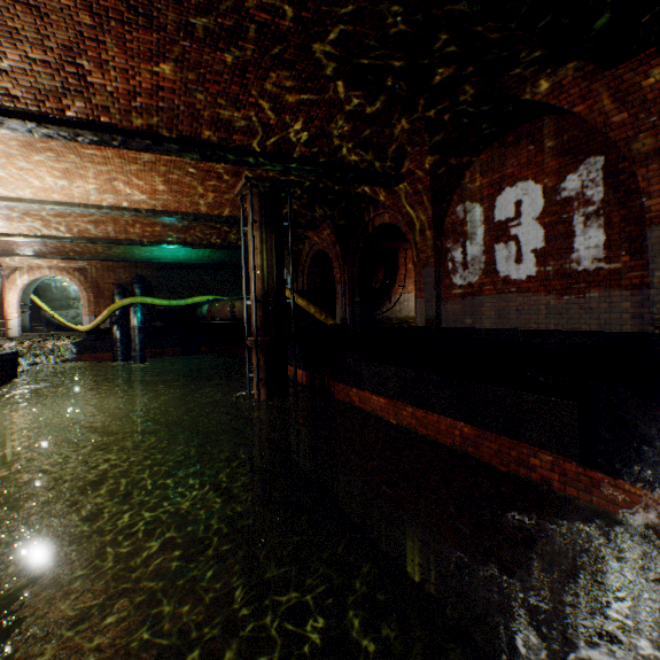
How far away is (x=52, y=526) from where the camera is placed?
37.6 feet

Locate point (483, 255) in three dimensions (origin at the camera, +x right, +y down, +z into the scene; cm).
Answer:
(347, -169, 820)

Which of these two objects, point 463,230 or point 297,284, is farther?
point 297,284

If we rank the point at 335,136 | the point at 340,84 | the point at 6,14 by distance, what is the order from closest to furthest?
the point at 6,14
the point at 340,84
the point at 335,136

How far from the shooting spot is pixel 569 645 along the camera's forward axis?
4632 millimetres

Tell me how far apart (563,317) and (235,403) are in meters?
19.7

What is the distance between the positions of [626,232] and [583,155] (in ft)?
5.15

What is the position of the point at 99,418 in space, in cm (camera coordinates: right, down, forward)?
(-1319, 502, 2130)

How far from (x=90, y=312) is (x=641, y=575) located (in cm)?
2654

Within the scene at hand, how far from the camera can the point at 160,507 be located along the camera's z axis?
12.9 metres

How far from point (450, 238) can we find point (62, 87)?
7973mm

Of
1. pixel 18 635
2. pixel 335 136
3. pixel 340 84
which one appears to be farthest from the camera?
pixel 18 635

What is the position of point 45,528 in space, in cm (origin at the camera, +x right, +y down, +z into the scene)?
(-859, 597, 1133)

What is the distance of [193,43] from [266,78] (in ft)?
3.70

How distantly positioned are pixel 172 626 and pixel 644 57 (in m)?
12.5

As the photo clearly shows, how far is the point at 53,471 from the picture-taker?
1532cm

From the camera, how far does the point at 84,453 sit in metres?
17.5

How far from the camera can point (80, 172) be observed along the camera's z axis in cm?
890

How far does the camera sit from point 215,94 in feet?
19.0

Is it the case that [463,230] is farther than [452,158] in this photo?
Yes

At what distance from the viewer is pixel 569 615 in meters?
4.61

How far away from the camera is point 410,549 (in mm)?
7531

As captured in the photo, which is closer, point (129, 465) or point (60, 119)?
point (60, 119)
